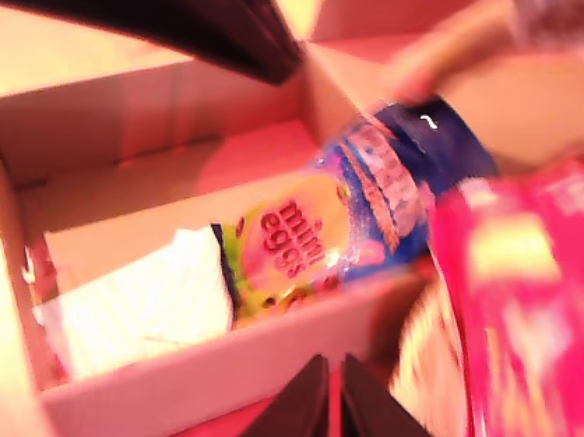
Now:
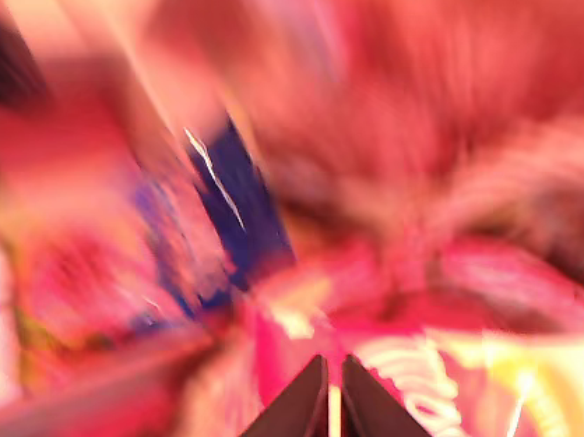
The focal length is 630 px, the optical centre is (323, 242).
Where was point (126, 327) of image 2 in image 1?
[332, 281]
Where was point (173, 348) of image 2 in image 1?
[383, 292]
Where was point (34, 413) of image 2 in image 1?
[251, 352]
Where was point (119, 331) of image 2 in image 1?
[325, 286]
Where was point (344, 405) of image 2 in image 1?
on the gripper
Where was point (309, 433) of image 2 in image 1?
on the gripper
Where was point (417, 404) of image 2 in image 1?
out of view
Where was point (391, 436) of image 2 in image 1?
on the gripper
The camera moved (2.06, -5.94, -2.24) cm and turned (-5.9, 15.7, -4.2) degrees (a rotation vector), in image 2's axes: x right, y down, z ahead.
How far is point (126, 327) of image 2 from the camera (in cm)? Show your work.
Match in image 1: (332, 281)
Lens distortion: small
Corrected for the turn = (332, 281) rotated by (5.9, -15.7, 4.2) degrees = (155, 210)
Shift in y = 210 - 327 = -117 px
Pixels from centre = 210 - 242 = -32 px
Depth = (focal length * move down - pixels from centre * move ahead) / shift = (630 * (-5.94) - (-32) * (-2.24)) / (-117) = (-3742.2 - 71.68) / (-117) = -3813.88 / (-117) = 32.6 cm
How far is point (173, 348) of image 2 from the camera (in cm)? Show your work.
Match in image 1: (383, 292)
Lens distortion: small
Corrected for the turn = (383, 292) rotated by (5.9, -15.7, 4.2) degrees = (208, 225)
Shift in y = 225 - 348 = -123 px
Pixels from centre = 225 - 242 = -17 px
Depth = (focal length * move down - pixels from centre * move ahead) / shift = (630 * (-5.94) - (-17) * (-2.24)) / (-123) = (-3742.2 - 38.08) / (-123) = -3780.28 / (-123) = 30.7 cm
